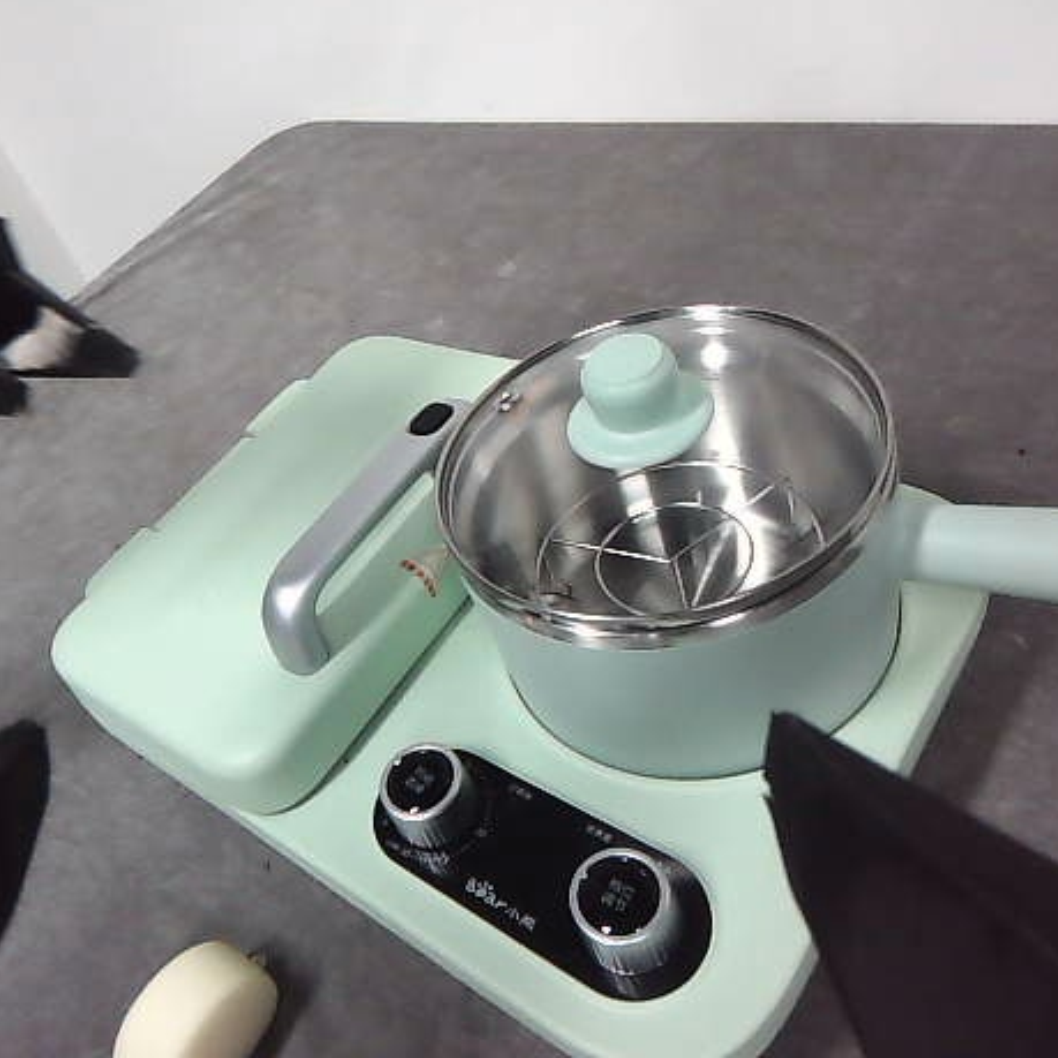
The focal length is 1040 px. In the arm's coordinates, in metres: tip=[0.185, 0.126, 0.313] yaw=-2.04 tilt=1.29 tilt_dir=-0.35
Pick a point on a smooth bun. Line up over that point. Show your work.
Smooth bun: at (199, 1006)
Going straight down, the gripper lands: below the image
Error right in the image ≈ -0.175 m
Error up in the image ≈ 0.109 m
Image right, in the arm's axes = (cos(yaw), sin(yaw)) = (cos(-2.04), sin(-2.04)) = (-0.452, -0.892)
Image up, in the arm's axes = (-sin(yaw), cos(yaw)) = (0.892, -0.452)
Move = error right × image right + error up × image up = -0.175 × (-0.452, -0.892) + 0.109 × (0.892, -0.452) = (0.176, 0.107) m
New position = tip + move = (0.185, 0.126) + (0.176, 0.107) = (0.361, 0.233) m
Distance to move = √(0.176² + 0.107²) = 0.206 m
Already lined up (within 0.02 m)? 0.206 ≥ 0.02, so no
